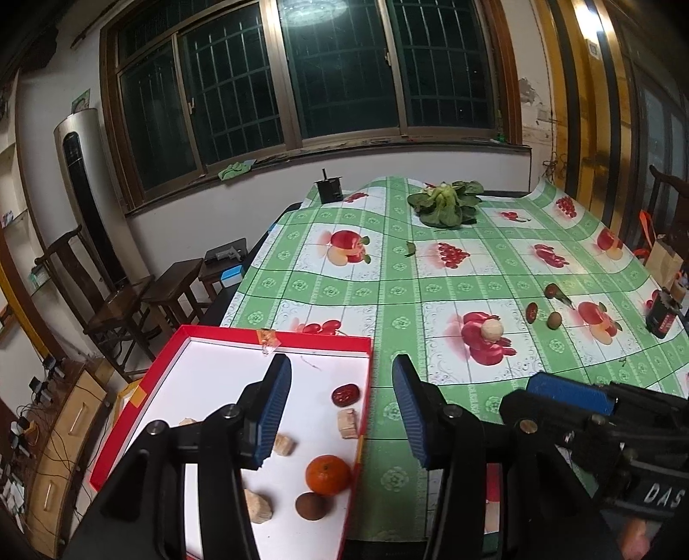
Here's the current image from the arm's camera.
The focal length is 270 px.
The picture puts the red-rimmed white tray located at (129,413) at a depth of 20.9 cm.
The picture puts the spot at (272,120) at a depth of 133.7 cm.
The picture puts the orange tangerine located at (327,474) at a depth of 15.4 cm.
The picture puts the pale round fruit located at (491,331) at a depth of 26.5 cm.
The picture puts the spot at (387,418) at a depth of 22.5 cm.
